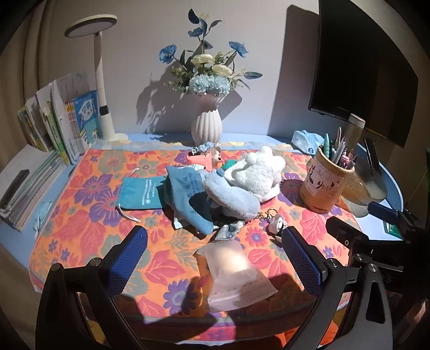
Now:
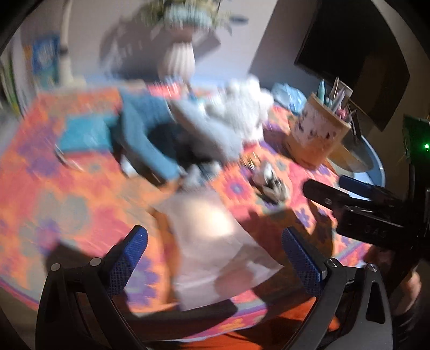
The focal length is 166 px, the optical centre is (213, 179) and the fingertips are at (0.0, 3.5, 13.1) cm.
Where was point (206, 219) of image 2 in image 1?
[230, 259]
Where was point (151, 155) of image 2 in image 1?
[193, 217]
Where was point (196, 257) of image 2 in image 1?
[222, 283]
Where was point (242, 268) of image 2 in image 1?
[252, 290]
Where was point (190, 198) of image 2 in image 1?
[220, 246]
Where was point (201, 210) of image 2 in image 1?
[227, 254]
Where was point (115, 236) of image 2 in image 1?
[168, 269]
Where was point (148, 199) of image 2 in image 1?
[191, 246]
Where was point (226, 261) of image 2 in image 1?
[241, 286]
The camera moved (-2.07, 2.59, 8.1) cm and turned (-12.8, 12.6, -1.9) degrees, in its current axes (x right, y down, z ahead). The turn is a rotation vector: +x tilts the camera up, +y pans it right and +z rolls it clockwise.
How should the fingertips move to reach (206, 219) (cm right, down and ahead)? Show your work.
Match in image 1: (230, 259)
Lens distortion: too large to triangulate
Depth ≈ 13.5 cm
Right of the camera = (x − centre x) × depth / focal length = (206 − 213) × 13.5 / 166 = -0.6 cm
Down from the camera = (y − centre y) × depth / focal length = (219 − 179) × 13.5 / 166 = 3.3 cm
Offset = (right, down, depth) − fingertips = (-0.6, 3.3, 13.5) − (0.0, 3.5, 13.1) = (-0.6, -0.2, 0.4) cm
Between the fingers? yes
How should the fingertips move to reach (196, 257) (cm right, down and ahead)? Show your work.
Match in image 1: (222, 283)
Lens distortion: too large to triangulate
Depth ≈ 11.9 cm
Right of the camera ≈ -1.3 cm
Down from the camera ≈ 6.1 cm
Offset = (right, down, depth) − fingertips = (-1.3, 6.1, 11.9) − (0.0, 3.5, 13.1) = (-1.3, 2.6, -1.2) cm
Between the fingers? no
